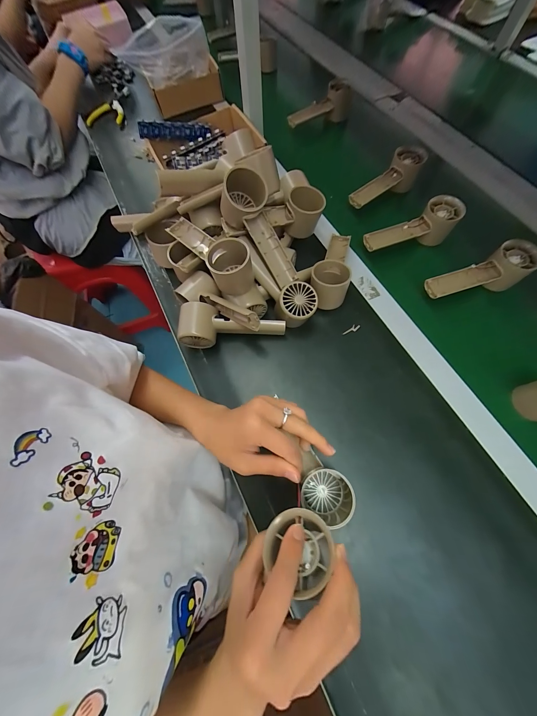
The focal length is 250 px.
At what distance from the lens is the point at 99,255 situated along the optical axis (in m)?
0.82

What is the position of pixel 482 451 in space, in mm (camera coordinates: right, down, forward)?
(274, 119, 321)

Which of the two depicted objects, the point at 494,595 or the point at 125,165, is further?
the point at 125,165

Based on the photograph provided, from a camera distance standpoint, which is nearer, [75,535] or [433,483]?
[75,535]

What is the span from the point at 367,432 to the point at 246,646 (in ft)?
0.82

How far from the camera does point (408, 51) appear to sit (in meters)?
0.88

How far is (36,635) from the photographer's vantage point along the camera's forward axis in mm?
127

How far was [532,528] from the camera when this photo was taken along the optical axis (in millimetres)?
295

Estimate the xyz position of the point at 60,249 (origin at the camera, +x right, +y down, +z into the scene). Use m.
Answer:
(-0.638, -0.335, 0.774)

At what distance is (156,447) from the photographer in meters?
0.22

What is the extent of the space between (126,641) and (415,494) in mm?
316

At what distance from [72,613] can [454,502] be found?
1.249 feet

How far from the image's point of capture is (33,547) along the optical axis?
0.13 m

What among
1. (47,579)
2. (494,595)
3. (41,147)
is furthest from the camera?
(41,147)

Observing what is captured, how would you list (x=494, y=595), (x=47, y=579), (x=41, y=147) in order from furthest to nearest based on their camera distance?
1. (x=41, y=147)
2. (x=494, y=595)
3. (x=47, y=579)

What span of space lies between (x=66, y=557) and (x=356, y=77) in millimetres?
1158

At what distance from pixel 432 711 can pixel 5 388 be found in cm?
46.2

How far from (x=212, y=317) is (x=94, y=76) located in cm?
84.0

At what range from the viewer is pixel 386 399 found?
352 millimetres

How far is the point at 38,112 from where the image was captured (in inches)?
21.16

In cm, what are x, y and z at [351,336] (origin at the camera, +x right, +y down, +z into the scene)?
(12.9, -3.4, 38.7)

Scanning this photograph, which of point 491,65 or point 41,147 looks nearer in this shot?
point 41,147

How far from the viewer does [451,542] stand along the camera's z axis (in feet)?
0.97
